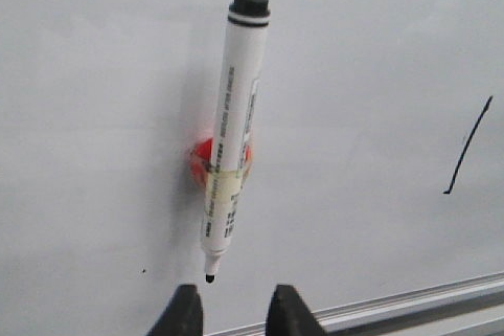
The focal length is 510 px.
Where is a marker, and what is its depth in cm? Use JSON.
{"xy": [248, 12], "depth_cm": 17.9}
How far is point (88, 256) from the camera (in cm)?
24.1
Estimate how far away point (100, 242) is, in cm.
23.9
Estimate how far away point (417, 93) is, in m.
0.265
